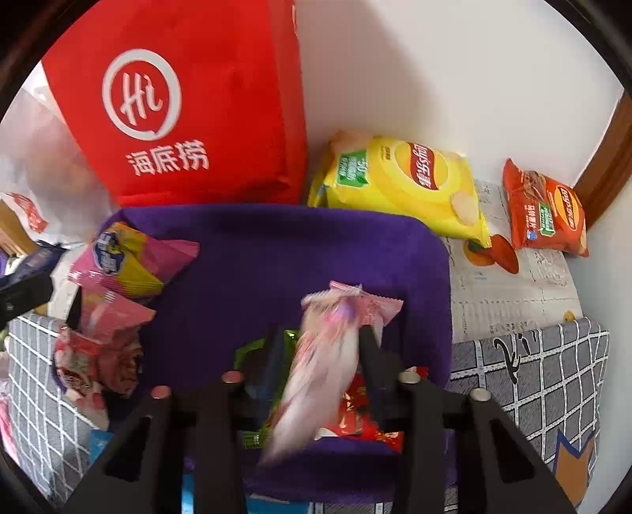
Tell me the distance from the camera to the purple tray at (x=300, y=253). about 0.207 meters
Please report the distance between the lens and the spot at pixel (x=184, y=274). about 0.199 meters
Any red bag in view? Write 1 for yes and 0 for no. 1
